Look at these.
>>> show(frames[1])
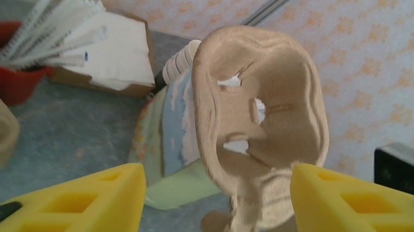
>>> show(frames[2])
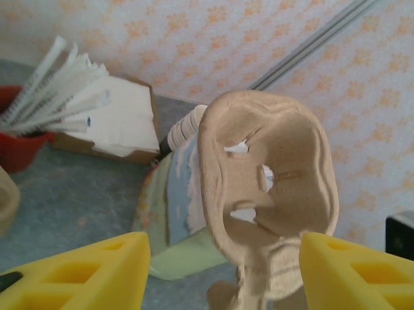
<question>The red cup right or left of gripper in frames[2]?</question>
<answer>Left</answer>
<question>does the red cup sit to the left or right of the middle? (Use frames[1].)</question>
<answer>Left</answer>
